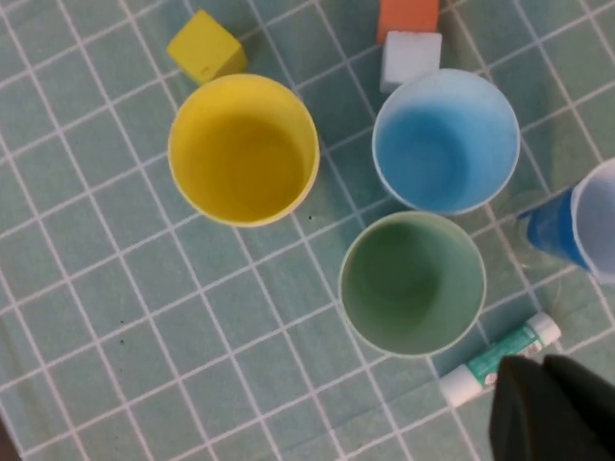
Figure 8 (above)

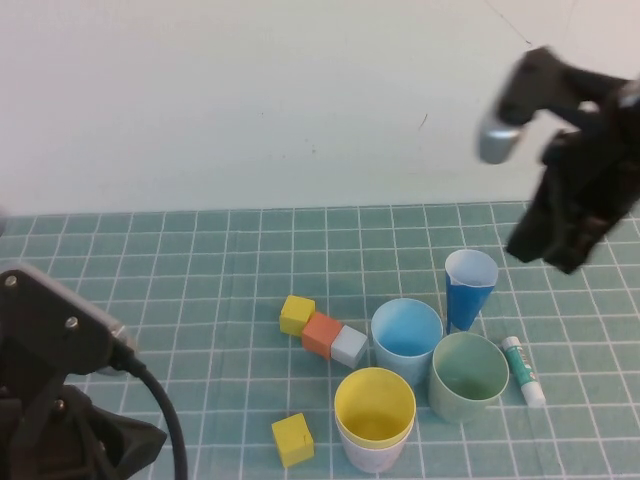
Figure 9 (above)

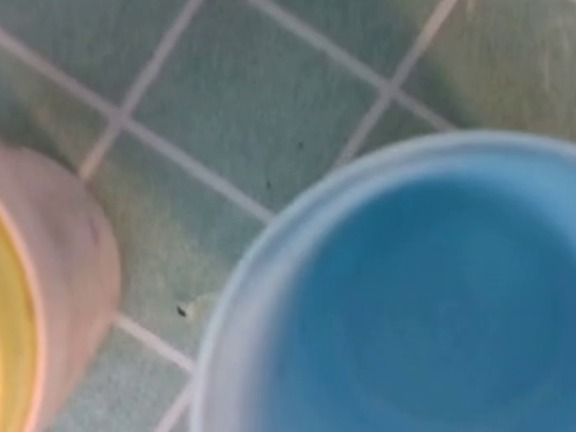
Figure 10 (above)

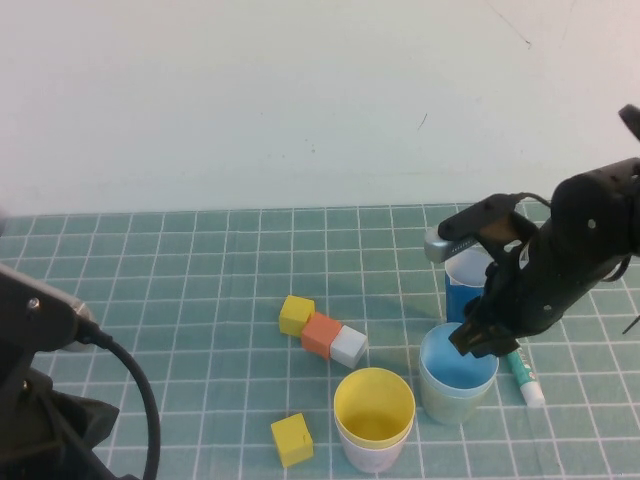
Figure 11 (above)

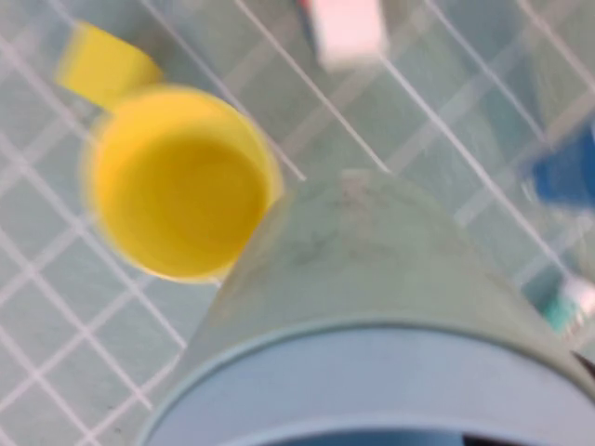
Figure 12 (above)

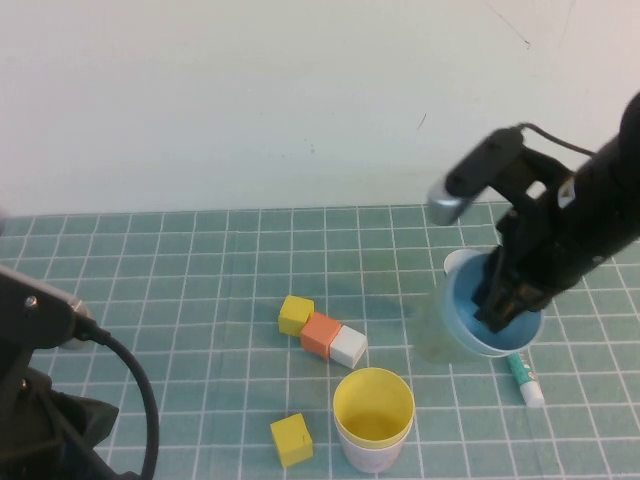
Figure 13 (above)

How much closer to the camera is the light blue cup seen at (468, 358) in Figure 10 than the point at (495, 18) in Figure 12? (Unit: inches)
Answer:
3.5
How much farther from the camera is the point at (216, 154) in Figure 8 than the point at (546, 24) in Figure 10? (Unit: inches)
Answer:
5.1
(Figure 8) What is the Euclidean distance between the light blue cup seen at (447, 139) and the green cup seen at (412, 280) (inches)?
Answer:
3.7
